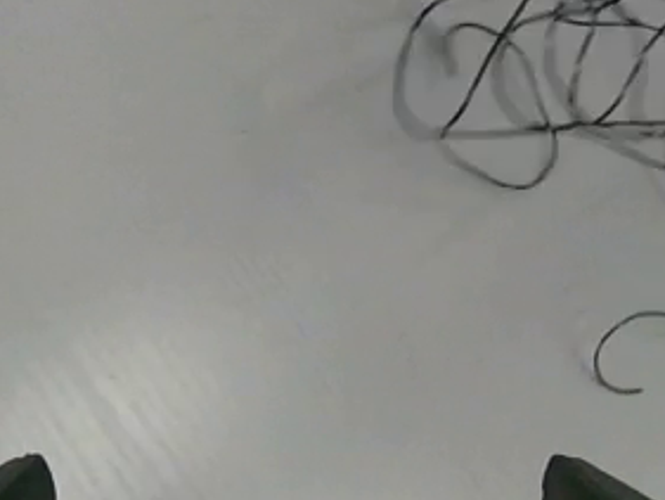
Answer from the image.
Q: Tell me the distance between the camera and the spot at (254,155). I need it in centimeters. No need to be exact.
A: about 34 centimeters
Q: Distance of the spot at (20,349) from the lens, in centimeters? No need to be exact.
A: about 29 centimeters
Q: Check which of the spot at (590,228) and the spot at (159,77) is farther from the camera.
A: the spot at (590,228)
Q: I'd like to know the distance between the spot at (519,110) and the spot at (159,77). I need it in centimeters. No need to be exact.
A: about 16 centimeters
Q: What is the depth value of the spot at (519,110), in centimeters? No need to be exact.
A: about 40 centimeters
Q: Along the viewing direction, how far away is the spot at (185,441), in centimeters? No need to be exact.
A: about 30 centimeters
Q: How far back from the lens is the spot at (367,425), in centimeters? No need to be exact.
A: about 34 centimeters
